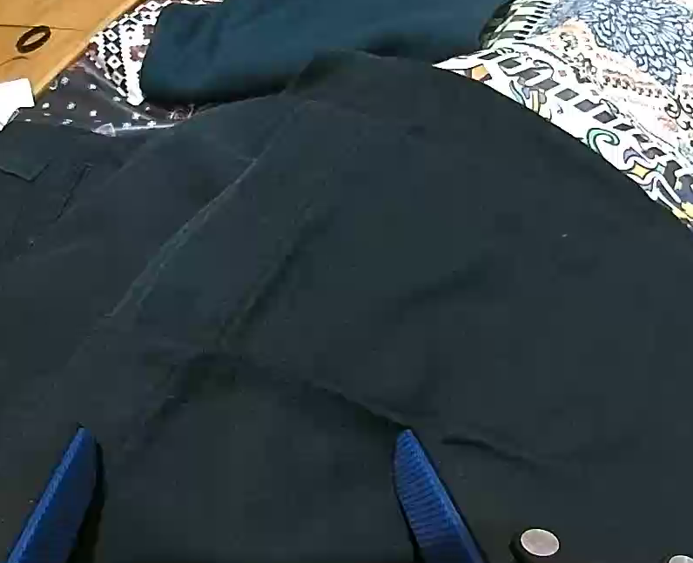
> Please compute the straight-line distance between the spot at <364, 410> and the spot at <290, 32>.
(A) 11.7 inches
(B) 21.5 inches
(A)
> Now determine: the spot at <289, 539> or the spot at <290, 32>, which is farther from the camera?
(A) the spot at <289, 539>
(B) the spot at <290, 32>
(B)
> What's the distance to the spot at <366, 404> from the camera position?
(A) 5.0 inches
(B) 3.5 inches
(A)
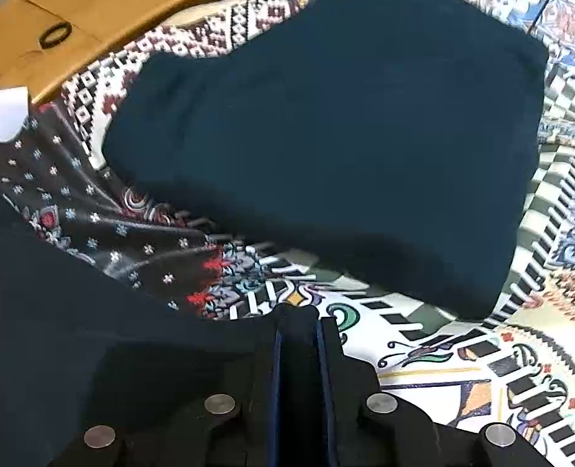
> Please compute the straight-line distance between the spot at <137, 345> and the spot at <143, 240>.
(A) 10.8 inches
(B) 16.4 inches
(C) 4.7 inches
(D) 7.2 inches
(C)
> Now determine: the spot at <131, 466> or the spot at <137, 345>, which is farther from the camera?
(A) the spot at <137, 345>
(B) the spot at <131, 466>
(A)
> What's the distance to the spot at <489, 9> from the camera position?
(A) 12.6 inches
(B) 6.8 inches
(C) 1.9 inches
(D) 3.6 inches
(A)
